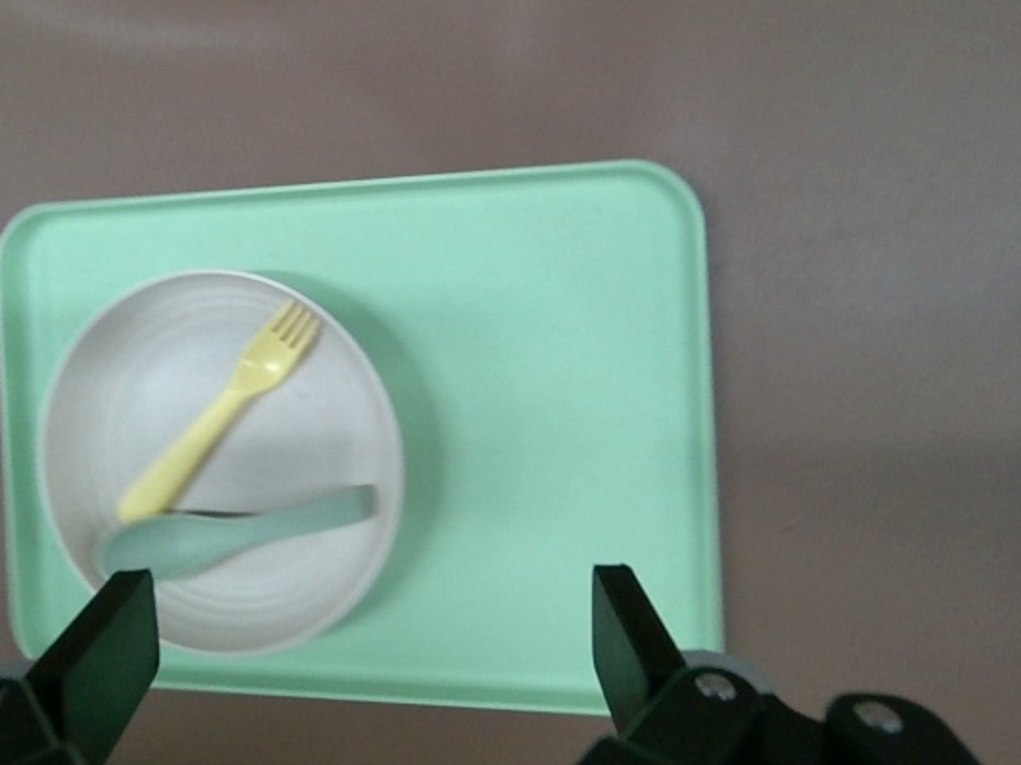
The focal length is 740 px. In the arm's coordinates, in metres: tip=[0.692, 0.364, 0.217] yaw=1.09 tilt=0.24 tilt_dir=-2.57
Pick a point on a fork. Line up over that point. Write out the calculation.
Fork: at (286, 338)
Going straight down, the gripper lands at: (487, 426)
Gap right in the image ≈ -0.101 m
Gap up in the image ≈ 0.045 m
Image right, in the arm's axes = (cos(yaw), sin(yaw)) = (cos(1.09), sin(1.09)) = (0.462, 0.887)
Image up, in the arm's axes = (-sin(yaw), cos(yaw)) = (-0.887, 0.462)
Move = gap right × image right + gap up × image up = -0.101 × (0.462, 0.887) + 0.045 × (-0.887, 0.462) = (-0.087, -0.069) m
Target = tip + move = (0.692, 0.364) + (-0.087, -0.069) = (0.605, 0.295) m
Distance to move = √((-0.087)² + (-0.069)²) = 0.111 m
Lined up before the move (within 0.02 m)? 0.111 ≥ 0.02, so no
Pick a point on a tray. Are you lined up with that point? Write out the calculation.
Tray: at (523, 305)
Going straight down, the gripper lands at: (487, 426)
Gap right in the image ≈ 0.018 m
Gap up in the image ≈ 0.060 m
Image right, in the arm's axes = (cos(yaw), sin(yaw)) = (cos(1.09), sin(1.09)) = (0.462, 0.887)
Image up, in the arm's axes = (-sin(yaw), cos(yaw)) = (-0.887, 0.462)
Move = gap right × image right + gap up × image up = 0.018 × (0.462, 0.887) + 0.060 × (-0.887, 0.462) = (-0.045, 0.044) m
Target = tip + move = (0.692, 0.364) + (-0.045, 0.044) = (0.647, 0.408) m
Distance to move = √((-0.045)² + 0.044²) = 0.063 m
Lined up (within 0.02 m)? 0.063 ≥ 0.02, so no
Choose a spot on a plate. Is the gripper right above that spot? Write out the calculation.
Plate: at (148, 363)
Going straight down, the gripper lands at: (487, 426)
Gap right in the image ≈ -0.183 m
Gap up in the image ≈ 0.032 m
Image right, in the arm's axes = (cos(yaw), sin(yaw)) = (cos(1.09), sin(1.09)) = (0.462, 0.887)
Image up, in the arm's axes = (-sin(yaw), cos(yaw)) = (-0.887, 0.462)
Move = gap right × image right + gap up × image up = -0.183 × (0.462, 0.887) + 0.032 × (-0.887, 0.462) = (-0.113, -0.148) m
Target = tip + move = (0.692, 0.364) + (-0.113, -0.148) = (0.579, 0.216) m
Distance to move = √((-0.113)² + (-0.148)²) = 0.186 m
Lined up (within 0.02 m)? 0.186 ≥ 0.02, so no
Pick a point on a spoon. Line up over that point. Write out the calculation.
Spoon: at (175, 545)
Going straight down, the gripper lands at: (487, 426)
Gap right in the image ≈ -0.163 m
Gap up in the image ≈ -0.062 m
Image right, in the arm's axes = (cos(yaw), sin(yaw)) = (cos(1.09), sin(1.09)) = (0.462, 0.887)
Image up, in the arm's axes = (-sin(yaw), cos(yaw)) = (-0.887, 0.462)
Move = gap right × image right + gap up × image up = -0.163 × (0.462, 0.887) + (-0.062) × (-0.887, 0.462) = (-0.020, -0.173) m
Target = tip + move = (0.692, 0.364) + (-0.020, -0.173) = (0.672, 0.191) m
Distance to move = √((-0.020)² + (-0.173)²) = 0.174 m
Lined up before the move (within 0.02 m)? 0.174 ≥ 0.02, so no
